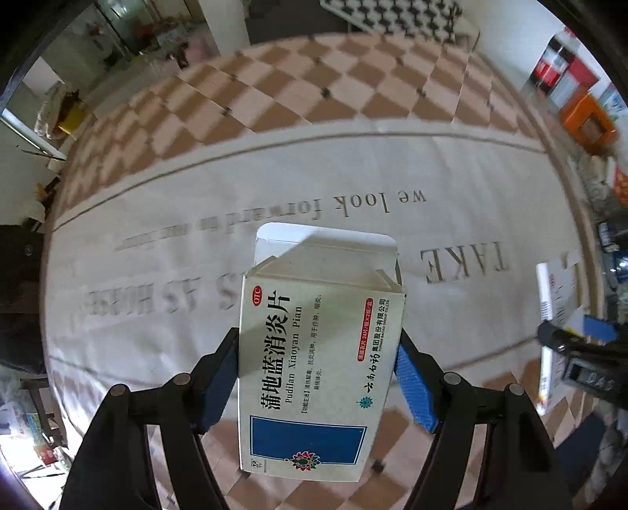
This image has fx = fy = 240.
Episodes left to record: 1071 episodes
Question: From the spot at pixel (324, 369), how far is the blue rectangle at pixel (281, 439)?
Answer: It's about 4 cm.

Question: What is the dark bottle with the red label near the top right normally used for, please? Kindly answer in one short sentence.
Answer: It is normally used for holding a liquid.

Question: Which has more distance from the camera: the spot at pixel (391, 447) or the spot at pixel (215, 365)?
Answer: The more distant is the spot at pixel (391, 447).

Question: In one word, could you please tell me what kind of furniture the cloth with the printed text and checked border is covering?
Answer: Table

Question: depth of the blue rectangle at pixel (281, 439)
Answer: I'd estimate 9 cm.

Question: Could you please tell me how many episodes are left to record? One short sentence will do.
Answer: There are 1071 episodes left to record.

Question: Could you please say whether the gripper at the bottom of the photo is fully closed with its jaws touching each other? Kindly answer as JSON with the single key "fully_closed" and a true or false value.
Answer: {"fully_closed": false}

